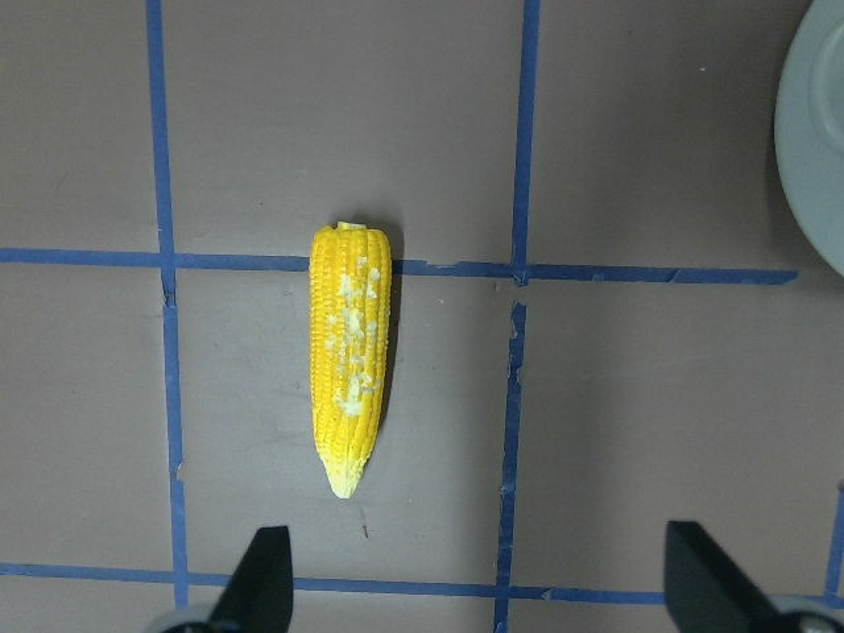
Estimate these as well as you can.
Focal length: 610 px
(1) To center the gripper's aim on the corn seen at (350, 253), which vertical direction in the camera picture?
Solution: Up
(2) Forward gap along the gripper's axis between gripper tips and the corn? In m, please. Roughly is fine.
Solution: 0.22 meters
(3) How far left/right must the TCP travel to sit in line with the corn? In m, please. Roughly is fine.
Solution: Left by 0.06 meters
